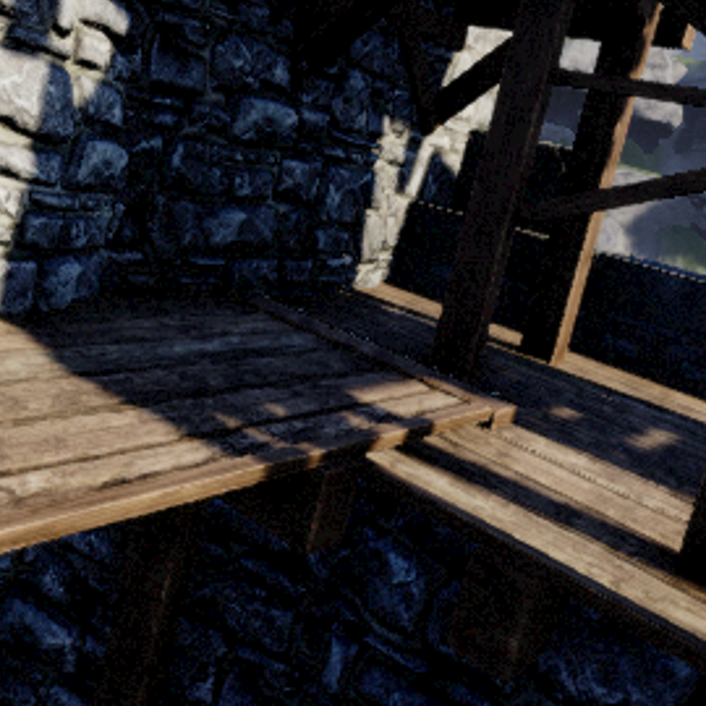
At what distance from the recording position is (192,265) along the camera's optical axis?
6.84 meters

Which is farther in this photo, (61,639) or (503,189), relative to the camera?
(503,189)

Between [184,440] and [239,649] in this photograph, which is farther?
[239,649]

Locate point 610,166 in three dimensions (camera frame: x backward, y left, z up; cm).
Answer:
(-760, -229, 173)

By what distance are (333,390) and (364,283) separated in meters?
4.24

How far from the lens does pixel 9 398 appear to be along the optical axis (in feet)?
12.8

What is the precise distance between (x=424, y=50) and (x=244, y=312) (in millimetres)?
4274

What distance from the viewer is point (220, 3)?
6.33 metres

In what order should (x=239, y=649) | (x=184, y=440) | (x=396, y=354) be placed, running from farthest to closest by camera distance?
(x=396, y=354)
(x=239, y=649)
(x=184, y=440)

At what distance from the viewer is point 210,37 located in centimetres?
635

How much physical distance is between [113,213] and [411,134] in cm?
449

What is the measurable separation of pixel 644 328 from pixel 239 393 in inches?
201

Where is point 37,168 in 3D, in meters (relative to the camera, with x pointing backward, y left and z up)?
(-4.97, 1.98, 1.17)

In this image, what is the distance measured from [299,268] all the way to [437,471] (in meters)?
3.82

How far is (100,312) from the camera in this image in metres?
5.60

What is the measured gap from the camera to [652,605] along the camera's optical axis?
3.94 metres

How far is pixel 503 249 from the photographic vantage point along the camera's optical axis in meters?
6.44

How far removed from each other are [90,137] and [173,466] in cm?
279

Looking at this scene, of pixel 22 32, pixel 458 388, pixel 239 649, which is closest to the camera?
pixel 22 32

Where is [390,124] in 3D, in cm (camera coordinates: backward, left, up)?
(-899, -40, 255)

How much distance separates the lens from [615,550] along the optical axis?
4.42 meters

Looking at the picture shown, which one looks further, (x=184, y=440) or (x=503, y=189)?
(x=503, y=189)

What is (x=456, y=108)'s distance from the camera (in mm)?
9397
